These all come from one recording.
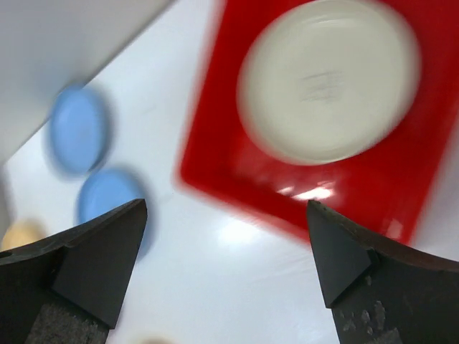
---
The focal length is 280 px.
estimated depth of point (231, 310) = 17.8 inches
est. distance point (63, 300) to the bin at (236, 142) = 14.1 inches
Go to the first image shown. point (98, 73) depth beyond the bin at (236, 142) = 7.6 inches
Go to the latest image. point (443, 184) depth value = 12.6 inches
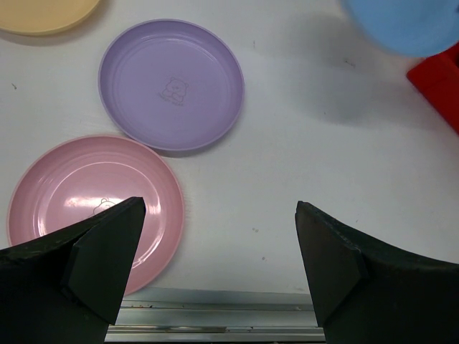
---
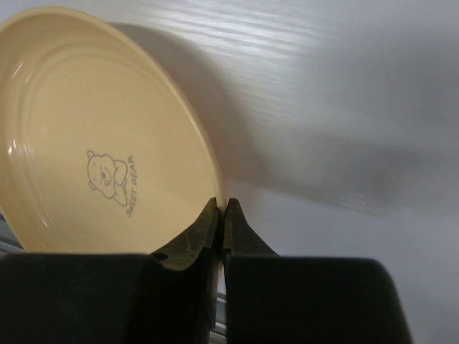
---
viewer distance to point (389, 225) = 6.3 inches
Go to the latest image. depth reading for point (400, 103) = 5.5 inches
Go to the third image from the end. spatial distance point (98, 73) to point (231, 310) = 21.9 inches
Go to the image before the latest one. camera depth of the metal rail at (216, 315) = 14.5 inches
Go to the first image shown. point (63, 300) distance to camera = 3.1 inches
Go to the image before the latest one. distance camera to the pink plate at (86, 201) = 13.8 inches
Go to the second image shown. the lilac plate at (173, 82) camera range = 16.2 inches
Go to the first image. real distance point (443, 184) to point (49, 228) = 32.8 inches
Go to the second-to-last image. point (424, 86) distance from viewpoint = 19.4 inches
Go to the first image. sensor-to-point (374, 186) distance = 13.7 inches
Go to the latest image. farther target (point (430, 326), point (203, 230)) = point (430, 326)
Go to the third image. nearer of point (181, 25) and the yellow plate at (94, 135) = point (181, 25)
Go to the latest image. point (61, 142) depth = 7.8 inches
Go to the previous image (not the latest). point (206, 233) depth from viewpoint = 15.0 inches
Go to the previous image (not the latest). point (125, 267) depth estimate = 5.0 inches
